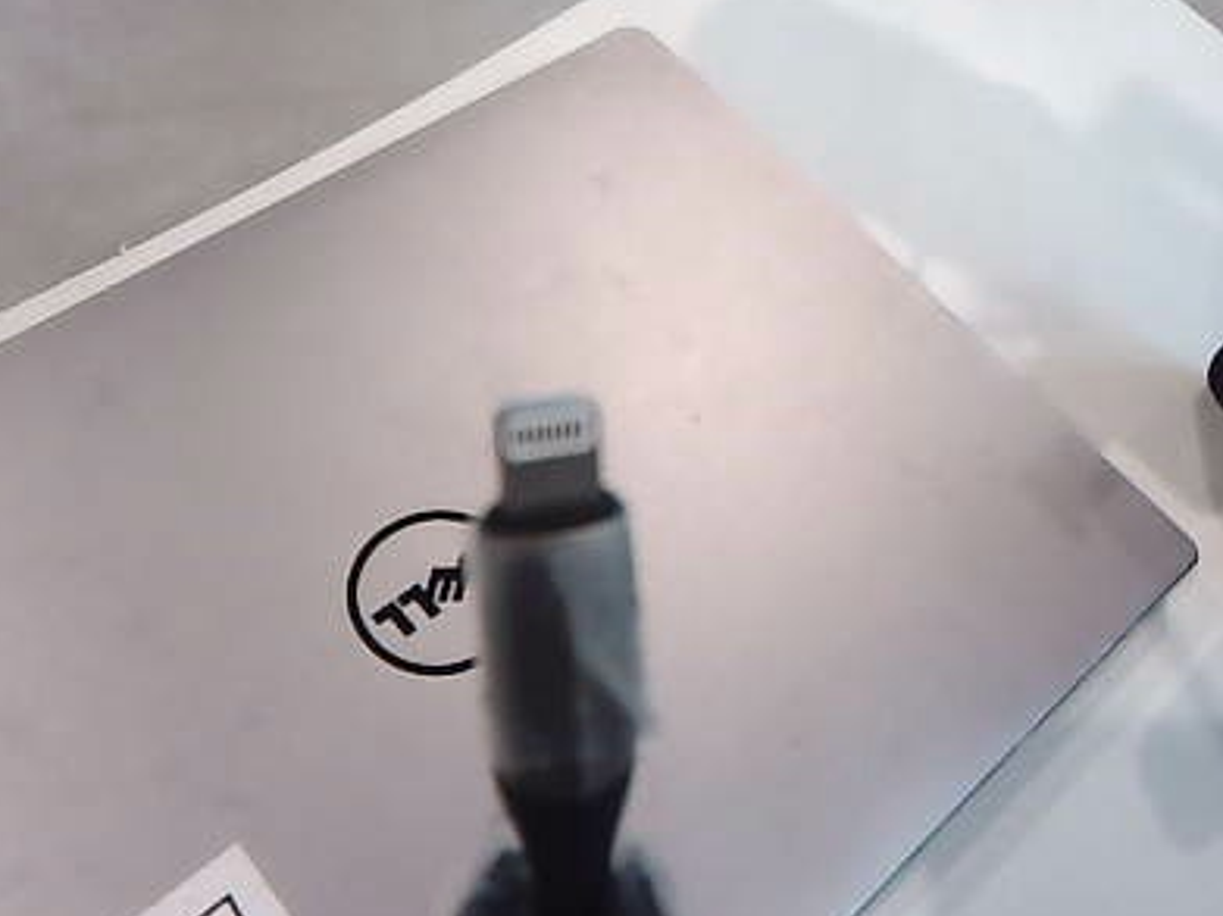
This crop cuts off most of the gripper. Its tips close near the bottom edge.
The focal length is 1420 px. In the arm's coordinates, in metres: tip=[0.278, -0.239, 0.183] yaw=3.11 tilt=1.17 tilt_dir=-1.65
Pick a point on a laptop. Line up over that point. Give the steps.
Laptop: at (82, 614)
Going straight down, the gripper lands at: (563, 903)
Offset right in the image ~ -0.101 m
Offset up in the image ~ 0.110 m
Image right, in the arm's axes = (cos(yaw), sin(yaw)) = (cos(3.11), sin(3.11)) = (-1.000, 0.032)
Image up, in the arm's axes = (-sin(yaw), cos(yaw)) = (-0.032, -1.000)
Move = offset right * image right + offset up * image up = -0.101 * (-1.000, 0.032) + 0.110 * (-0.032, -1.000) = (0.097, -0.113) m
Goal = tip + move = (0.278, -0.239) + (0.097, -0.113) = (0.375, -0.352) m
Length of the move = sqrt(0.097**2 + (-0.113)**2) = 0.149 m
Lined up before moving (within 0.02 m)? 0.149 >= 0.02, so no
